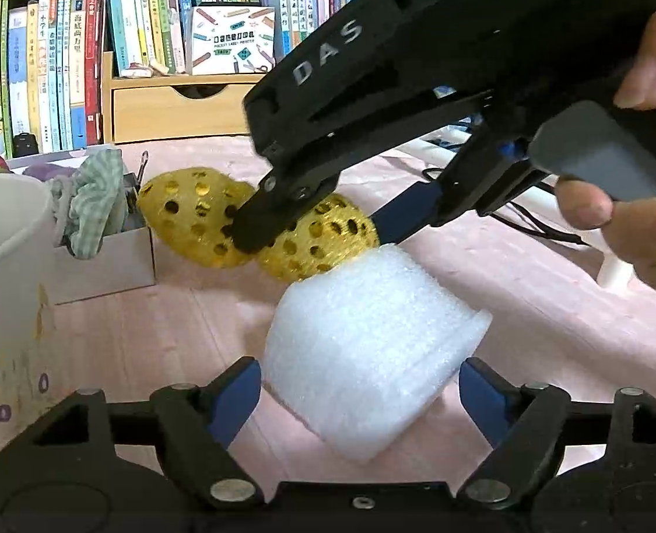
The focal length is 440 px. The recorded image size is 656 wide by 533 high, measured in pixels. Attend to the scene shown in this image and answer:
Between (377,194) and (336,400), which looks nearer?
(336,400)

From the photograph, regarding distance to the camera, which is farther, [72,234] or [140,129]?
[140,129]

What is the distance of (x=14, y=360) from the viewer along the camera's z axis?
92mm

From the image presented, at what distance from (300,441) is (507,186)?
0.427 feet

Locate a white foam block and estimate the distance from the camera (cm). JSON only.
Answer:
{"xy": [366, 347], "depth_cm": 13.5}

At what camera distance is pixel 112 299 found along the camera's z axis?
0.213 meters

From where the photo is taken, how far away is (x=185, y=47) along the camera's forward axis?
528 millimetres

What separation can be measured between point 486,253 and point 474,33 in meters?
0.230

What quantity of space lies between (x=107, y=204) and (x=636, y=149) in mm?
223

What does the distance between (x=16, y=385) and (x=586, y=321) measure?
0.282m

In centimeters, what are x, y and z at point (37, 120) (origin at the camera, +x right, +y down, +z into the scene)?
(-39.7, -19.2, 46.8)

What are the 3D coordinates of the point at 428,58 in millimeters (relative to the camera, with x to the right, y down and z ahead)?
(24, -52, 98)

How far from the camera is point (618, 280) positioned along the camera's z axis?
0.878ft

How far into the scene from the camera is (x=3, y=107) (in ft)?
1.412

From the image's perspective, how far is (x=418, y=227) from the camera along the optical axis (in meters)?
0.197

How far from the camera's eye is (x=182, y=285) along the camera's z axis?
23.3 centimetres

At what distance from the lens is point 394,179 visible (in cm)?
43.8

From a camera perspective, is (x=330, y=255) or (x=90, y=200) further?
(x=90, y=200)
